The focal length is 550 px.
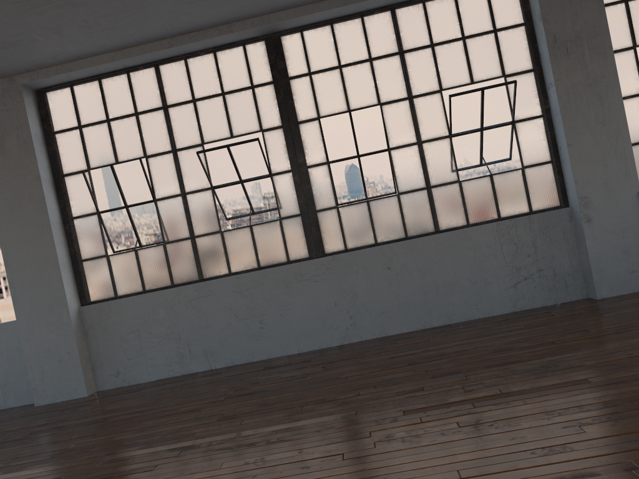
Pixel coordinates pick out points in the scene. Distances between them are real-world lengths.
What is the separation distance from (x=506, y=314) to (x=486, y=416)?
2.73 m

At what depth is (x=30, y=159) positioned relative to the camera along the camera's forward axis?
5.48m

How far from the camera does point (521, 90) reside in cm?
536

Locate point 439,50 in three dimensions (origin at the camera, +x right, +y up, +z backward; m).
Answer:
(1.17, 2.00, -5.40)

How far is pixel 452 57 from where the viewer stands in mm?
5395

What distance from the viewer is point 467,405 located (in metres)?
3.00

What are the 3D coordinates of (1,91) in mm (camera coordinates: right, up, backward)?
(-3149, 1620, -5478)

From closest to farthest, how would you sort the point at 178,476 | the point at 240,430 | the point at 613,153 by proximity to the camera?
the point at 178,476 < the point at 240,430 < the point at 613,153

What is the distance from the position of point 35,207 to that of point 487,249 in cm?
447

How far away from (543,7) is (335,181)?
8.17 feet

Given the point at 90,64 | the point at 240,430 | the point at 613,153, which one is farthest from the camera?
the point at 90,64

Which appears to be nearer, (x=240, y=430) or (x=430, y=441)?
(x=430, y=441)

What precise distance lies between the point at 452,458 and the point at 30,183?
4.90 metres

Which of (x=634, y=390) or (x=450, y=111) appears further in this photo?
(x=450, y=111)

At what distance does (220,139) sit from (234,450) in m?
3.42

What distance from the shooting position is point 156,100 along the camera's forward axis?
18.5 ft

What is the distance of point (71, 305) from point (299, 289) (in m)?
2.30

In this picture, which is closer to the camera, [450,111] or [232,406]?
[232,406]

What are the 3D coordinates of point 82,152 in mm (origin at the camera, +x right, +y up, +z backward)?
(-2442, 1056, -5703)

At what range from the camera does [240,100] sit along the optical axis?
18.3 ft

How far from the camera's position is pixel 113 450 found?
3512 millimetres

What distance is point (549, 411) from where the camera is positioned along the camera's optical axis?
2682 mm

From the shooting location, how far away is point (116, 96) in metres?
5.66
